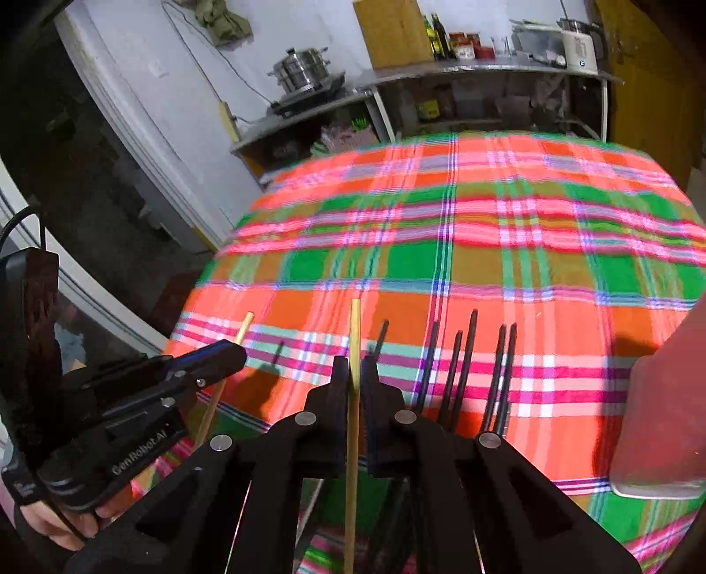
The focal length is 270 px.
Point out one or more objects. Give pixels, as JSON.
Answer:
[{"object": "pink container", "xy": [662, 405]}]

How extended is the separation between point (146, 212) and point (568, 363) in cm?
282.7

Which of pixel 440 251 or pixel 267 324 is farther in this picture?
pixel 267 324

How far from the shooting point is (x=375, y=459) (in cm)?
6.4

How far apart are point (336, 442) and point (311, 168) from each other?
19.01 inches

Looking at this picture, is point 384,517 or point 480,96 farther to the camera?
point 480,96

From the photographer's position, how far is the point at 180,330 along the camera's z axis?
311 mm

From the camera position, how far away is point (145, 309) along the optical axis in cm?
211.8

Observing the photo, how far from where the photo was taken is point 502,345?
6.37 inches

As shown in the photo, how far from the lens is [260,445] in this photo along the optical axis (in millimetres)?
64

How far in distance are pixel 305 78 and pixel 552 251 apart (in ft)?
4.04

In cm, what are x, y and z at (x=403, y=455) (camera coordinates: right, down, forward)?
(1.4, 4.3, 6.4)

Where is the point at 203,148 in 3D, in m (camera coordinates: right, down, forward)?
(-0.659, -0.666, 0.959)

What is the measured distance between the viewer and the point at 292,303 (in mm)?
254

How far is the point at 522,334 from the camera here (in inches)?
6.29

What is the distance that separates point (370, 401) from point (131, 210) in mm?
3037

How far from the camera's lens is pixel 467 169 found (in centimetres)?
29.4

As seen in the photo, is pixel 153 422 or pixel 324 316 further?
pixel 324 316
